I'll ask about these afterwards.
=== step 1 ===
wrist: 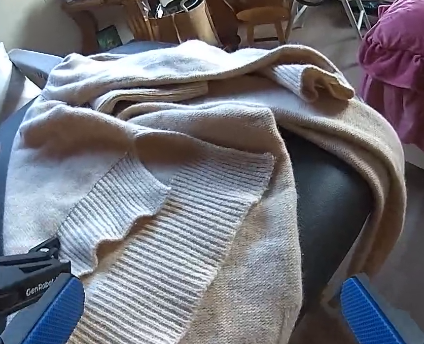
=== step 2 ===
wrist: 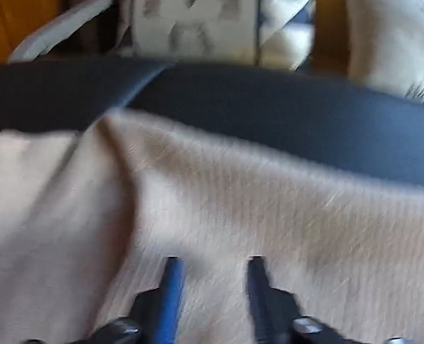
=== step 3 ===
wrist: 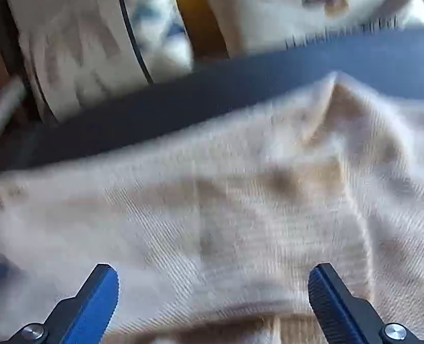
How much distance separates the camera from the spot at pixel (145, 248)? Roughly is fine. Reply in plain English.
The spot at pixel (145, 248) lies at roughly 17 cm from the camera.

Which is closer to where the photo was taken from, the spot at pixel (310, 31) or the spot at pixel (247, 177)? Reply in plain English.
When the spot at pixel (310, 31) and the spot at pixel (247, 177) are compared by distance to the camera, the closer is the spot at pixel (247, 177).

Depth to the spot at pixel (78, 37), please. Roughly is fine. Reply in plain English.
The distance between the lens and the spot at pixel (78, 37) is 71 cm.

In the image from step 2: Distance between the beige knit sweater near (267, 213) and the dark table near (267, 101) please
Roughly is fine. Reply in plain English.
The beige knit sweater near (267, 213) and the dark table near (267, 101) are 15 cm apart.

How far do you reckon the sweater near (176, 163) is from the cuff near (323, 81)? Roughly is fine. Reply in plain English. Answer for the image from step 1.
The actual distance between the sweater near (176, 163) and the cuff near (323, 81) is close to 16 cm.

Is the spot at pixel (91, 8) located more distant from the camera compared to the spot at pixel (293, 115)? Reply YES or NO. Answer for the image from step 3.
YES

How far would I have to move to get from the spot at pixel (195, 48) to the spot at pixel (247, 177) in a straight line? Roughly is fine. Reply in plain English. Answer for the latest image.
In the real scene, the spot at pixel (195, 48) and the spot at pixel (247, 177) are separated by 68 cm, point to point.

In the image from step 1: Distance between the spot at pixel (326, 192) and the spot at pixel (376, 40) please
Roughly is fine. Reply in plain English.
A string stretched from the spot at pixel (326, 192) to the spot at pixel (376, 40) would measure 49 cm.

